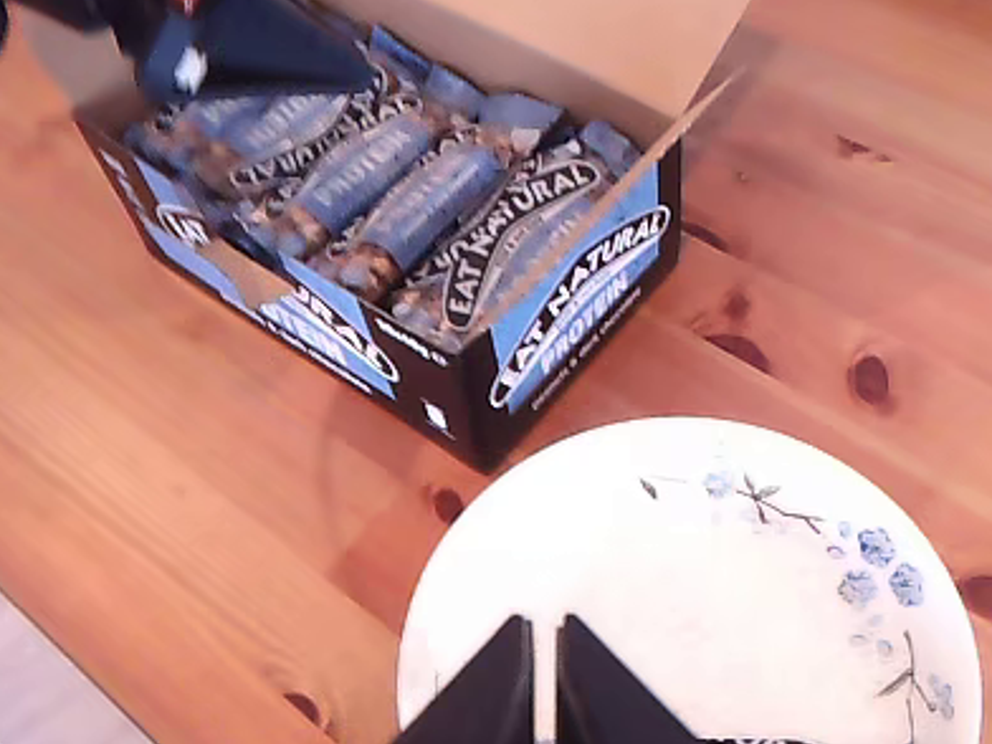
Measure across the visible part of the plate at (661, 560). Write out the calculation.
Physical size ~ 19.0 cm
Edges: (448, 532), (979, 707)
Size in pixels = sqrt((979 - 448)**2 + (707 - 532)**2) = 559 px
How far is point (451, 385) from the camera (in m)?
0.429
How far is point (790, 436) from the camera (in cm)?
47.7
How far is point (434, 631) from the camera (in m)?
0.415
